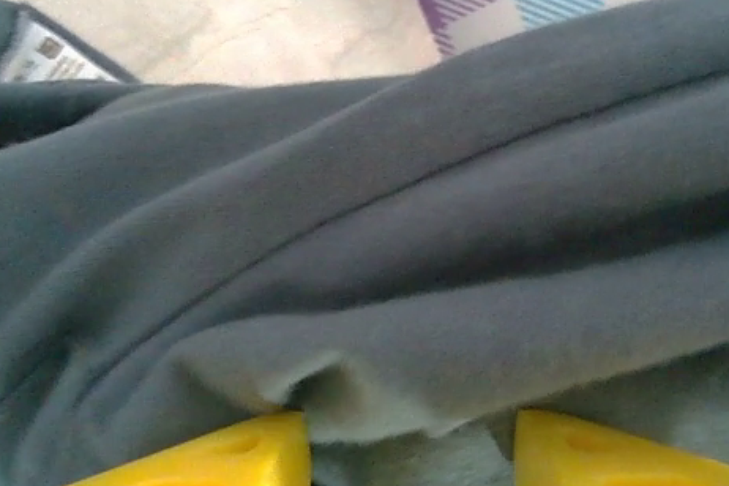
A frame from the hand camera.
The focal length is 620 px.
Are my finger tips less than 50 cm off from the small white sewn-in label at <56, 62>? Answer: Yes.
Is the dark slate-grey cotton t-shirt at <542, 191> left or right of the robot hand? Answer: Right.
